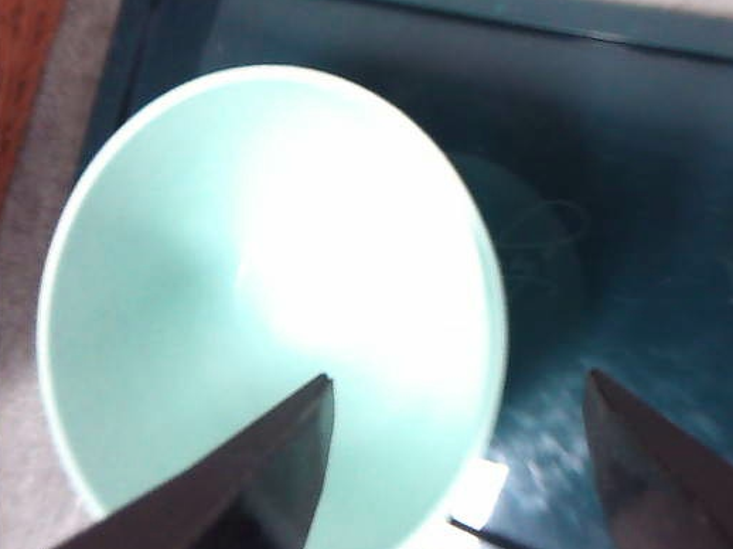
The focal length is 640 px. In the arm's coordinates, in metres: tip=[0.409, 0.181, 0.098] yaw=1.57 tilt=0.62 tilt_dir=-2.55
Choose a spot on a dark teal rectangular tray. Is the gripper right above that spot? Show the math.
Dark teal rectangular tray: pixel (699, 228)
Spot straight below the gripper: (476, 388)
Offset right in the picture ≈ 0.044 m
Offset up in the picture ≈ 0.040 m
Picture right, in the arm's axes = (cos(yaw), sin(yaw)) = (cos(1.57), sin(1.57)) = (0.001, 1.000)
Picture up, in the arm's axes = (-sin(yaw), cos(yaw)) = (-1.000, 0.001)
Move = offset right * picture right + offset up * picture up = 0.044 * (0.001, 1.000) + 0.040 * (-1.000, 0.001) = (-0.040, 0.044) m
Target = tip + move = (0.409, 0.181) + (-0.040, 0.044) = (0.369, 0.225) m
Distance to move = sqrt((-0.040)^2 + 0.044^2) = 0.059 m
Lined up (within 0.02 m)? 0.059 >= 0.02, so no
